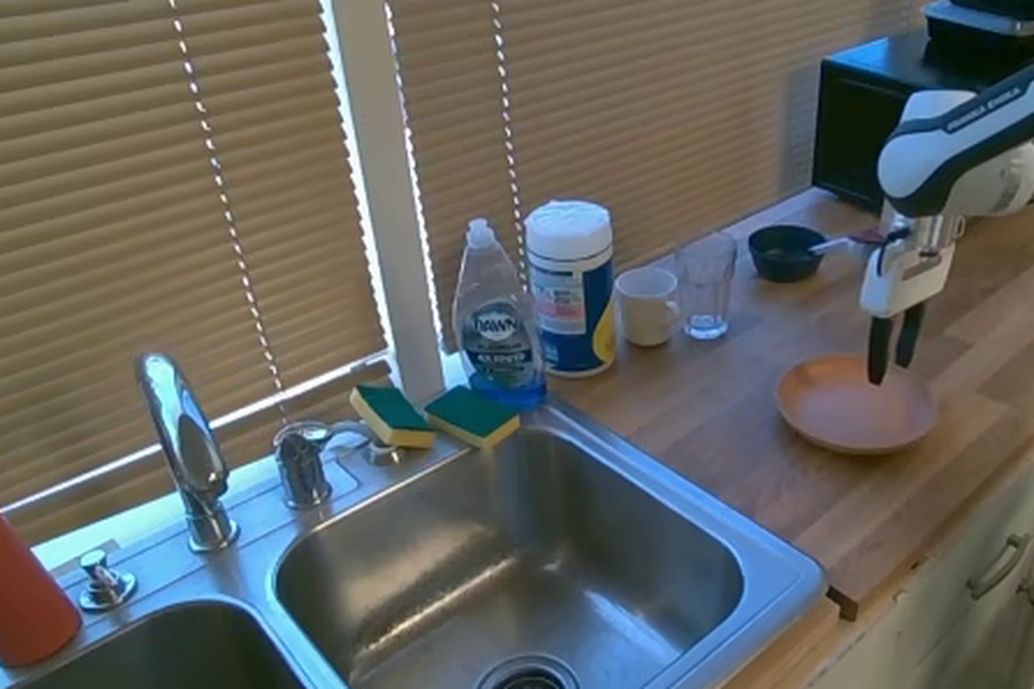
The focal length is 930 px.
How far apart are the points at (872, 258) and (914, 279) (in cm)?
8.1
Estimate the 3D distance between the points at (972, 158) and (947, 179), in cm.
3.6
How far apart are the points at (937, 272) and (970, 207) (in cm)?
20.4
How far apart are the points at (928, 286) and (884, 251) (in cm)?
14.0
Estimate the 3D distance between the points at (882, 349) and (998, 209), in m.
0.21
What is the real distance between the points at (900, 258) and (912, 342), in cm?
17.7
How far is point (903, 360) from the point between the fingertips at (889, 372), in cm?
4.1
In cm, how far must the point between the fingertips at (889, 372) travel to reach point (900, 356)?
4.2
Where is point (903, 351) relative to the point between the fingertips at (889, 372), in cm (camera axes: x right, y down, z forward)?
2.5, -2.5, 2.7
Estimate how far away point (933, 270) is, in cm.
114.3
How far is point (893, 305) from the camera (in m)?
1.06
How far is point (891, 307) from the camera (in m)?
1.06
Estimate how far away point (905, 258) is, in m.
1.05
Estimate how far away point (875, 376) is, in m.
1.12
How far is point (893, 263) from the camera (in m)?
1.03
